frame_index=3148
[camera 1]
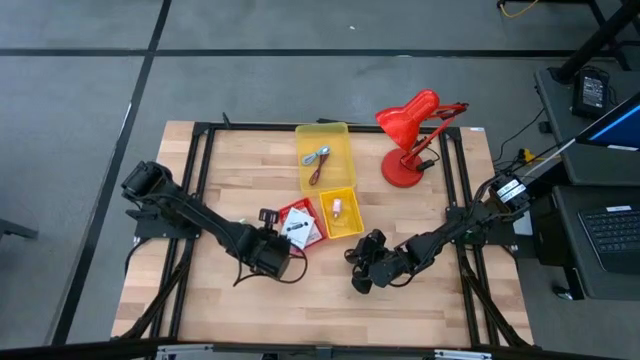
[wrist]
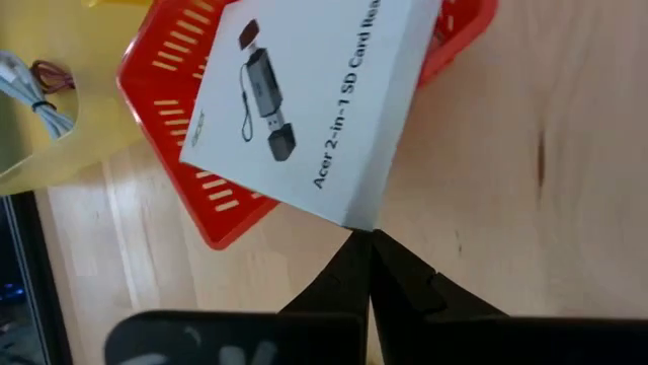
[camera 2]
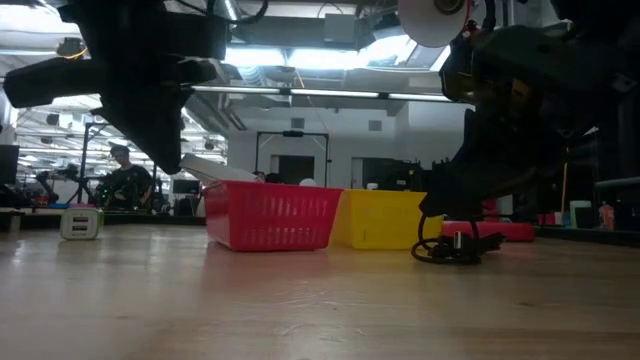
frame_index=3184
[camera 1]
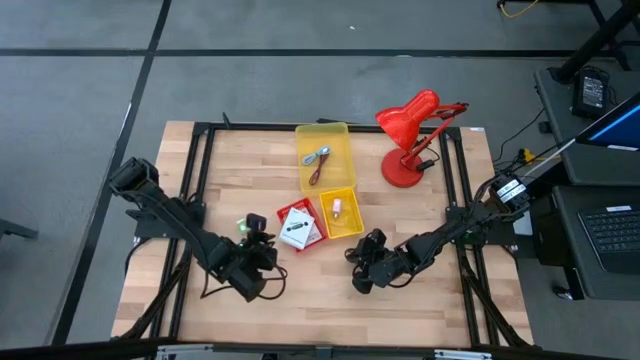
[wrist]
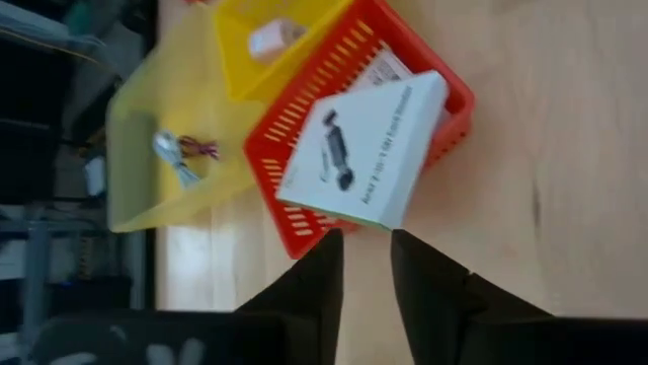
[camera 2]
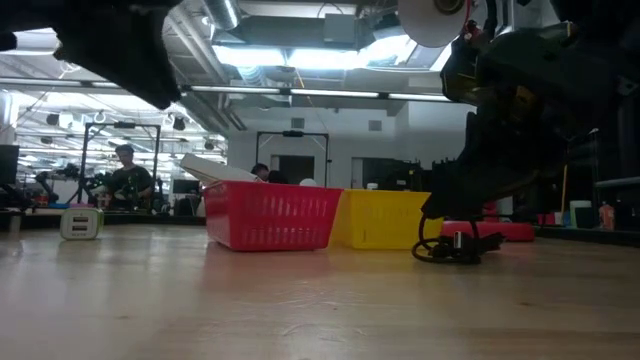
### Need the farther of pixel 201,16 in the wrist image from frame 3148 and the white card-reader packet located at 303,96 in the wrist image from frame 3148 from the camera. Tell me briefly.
pixel 201,16 in the wrist image from frame 3148

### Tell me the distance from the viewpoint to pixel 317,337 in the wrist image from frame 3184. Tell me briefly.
Roughly 5.1 centimeters.

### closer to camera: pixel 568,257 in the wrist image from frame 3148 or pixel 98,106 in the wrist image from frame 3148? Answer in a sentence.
Pixel 568,257 in the wrist image from frame 3148 is closer to the camera.

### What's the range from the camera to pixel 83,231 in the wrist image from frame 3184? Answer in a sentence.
I'd estimate 289.9 centimeters.

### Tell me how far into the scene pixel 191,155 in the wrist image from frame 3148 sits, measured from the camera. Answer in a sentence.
It's about 15.9 centimeters away.

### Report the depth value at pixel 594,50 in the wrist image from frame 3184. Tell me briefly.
17.7 centimeters or so.

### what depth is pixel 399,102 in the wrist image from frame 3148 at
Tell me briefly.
Looks like 9.7 centimeters.

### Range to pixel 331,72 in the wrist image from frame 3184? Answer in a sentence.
The depth is 24.5 centimeters.

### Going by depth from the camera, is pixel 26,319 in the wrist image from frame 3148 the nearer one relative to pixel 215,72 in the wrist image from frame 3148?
no

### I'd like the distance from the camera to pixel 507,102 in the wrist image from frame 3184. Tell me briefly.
About 20.1 centimeters.

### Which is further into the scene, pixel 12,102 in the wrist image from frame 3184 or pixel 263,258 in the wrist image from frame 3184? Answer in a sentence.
Pixel 12,102 in the wrist image from frame 3184 is the farther one.

